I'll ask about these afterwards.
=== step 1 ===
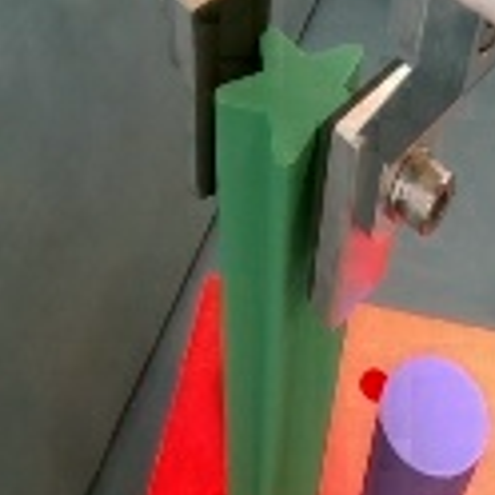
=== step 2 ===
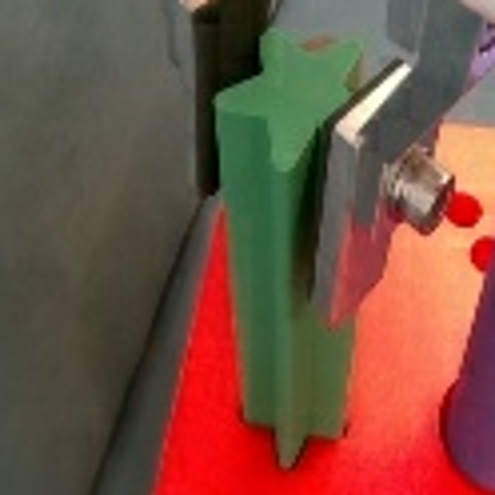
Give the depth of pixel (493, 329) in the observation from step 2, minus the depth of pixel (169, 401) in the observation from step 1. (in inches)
-7.9

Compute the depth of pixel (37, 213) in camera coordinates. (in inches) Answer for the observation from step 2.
10.4

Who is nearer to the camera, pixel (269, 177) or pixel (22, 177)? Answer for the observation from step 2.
pixel (269, 177)

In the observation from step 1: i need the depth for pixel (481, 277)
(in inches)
16.3

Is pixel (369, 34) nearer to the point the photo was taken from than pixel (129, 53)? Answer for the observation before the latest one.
no

